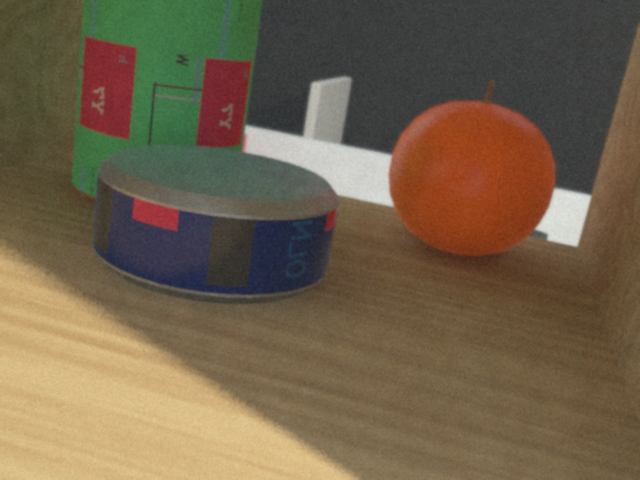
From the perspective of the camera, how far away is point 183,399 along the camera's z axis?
0.17 meters

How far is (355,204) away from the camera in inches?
15.35

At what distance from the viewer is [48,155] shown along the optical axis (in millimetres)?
379

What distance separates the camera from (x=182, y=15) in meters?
0.28

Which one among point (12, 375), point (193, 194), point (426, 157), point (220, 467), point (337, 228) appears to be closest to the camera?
point (220, 467)

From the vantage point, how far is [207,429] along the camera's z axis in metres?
0.17

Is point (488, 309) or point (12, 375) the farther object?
point (488, 309)

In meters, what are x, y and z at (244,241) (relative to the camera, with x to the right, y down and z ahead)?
(-0.023, 0.000, 0.225)

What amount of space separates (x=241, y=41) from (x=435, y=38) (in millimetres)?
2858

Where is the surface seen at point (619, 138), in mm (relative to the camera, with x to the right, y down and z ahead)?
(136, -46, 331)

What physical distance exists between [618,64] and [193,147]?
9.100ft

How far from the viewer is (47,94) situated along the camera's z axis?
36.6 centimetres

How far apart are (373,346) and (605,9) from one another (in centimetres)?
284.2

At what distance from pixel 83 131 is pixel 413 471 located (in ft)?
0.69

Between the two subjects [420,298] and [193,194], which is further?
[420,298]

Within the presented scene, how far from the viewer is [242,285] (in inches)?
9.04

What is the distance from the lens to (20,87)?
344mm

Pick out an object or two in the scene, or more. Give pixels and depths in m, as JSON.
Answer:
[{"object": "can", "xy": [213, 223], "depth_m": 0.221}]
